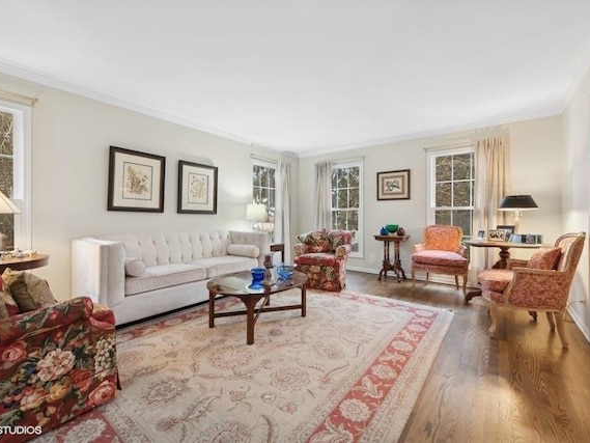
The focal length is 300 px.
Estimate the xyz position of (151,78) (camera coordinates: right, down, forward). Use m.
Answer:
(-1.48, -1.48, 3.01)

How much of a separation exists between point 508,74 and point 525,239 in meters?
1.88

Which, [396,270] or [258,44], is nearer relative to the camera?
[258,44]

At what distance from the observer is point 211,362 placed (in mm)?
2144

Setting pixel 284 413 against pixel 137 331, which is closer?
pixel 284 413

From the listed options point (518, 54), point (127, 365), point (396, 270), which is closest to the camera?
point (127, 365)

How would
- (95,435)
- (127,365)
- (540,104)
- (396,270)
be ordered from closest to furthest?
(95,435) → (127,365) → (540,104) → (396,270)

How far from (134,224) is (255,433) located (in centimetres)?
316

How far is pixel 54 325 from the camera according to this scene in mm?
1405

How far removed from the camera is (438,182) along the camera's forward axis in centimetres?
501

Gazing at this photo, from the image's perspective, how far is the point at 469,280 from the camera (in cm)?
463

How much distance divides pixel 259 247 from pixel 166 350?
2.22m

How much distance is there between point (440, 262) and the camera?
4.10 meters

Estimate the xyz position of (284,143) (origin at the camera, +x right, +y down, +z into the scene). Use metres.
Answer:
(-0.21, -1.49, 5.70)

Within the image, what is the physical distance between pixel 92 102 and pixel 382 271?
4.77 metres

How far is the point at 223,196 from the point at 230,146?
0.88 metres

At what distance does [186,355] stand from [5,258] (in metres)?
1.68

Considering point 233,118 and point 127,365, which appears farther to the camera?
point 233,118

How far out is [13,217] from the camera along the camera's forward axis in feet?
9.22

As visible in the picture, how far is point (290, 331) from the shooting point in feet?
8.94

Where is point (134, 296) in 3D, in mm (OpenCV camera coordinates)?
(-1566, 725, 2830)

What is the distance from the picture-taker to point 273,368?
208 centimetres

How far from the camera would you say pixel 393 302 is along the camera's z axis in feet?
12.2
